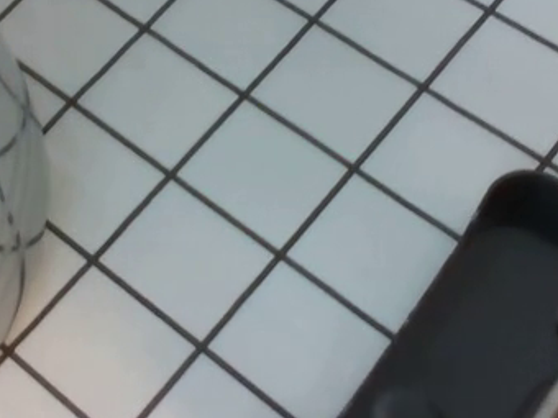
Along the viewing direction, how far away is the surface at (442, 41) (centimeters)? Number only. -> 36.6
Is the surface at (499, 76) out past 10 centimetres from the camera? Yes or no? -> yes
Say the depth of the surface at (238, 141). (Unit: centimeters) Number only. -> 35.2
For this image, determine the depth of the surface at (550, 236). (Unit: centimeters) Number only. -> 32.4
From the viewpoint of this shot, is the surface at (353, 189) under 50 centimetres away? Yes or no? -> yes
distance from camera to the surface at (430, 104) (centimeters)? Number only. -> 35.6
I'd like the distance from the camera to the surface at (51, 54). (Unit: centimeters) Number only. -> 37.0
I'd like to know the distance between the surface at (430, 104) and the surface at (353, 189). (Unit: centimeters) Number only. -> 4.4
